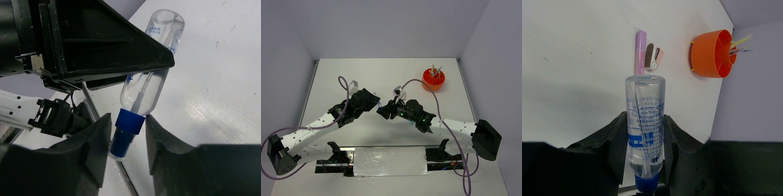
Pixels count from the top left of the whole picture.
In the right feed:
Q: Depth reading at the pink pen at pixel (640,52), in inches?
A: about 14.4 in
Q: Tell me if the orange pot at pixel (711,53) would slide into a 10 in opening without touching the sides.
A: yes
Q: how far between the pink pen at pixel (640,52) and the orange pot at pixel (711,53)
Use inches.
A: about 8.5 in
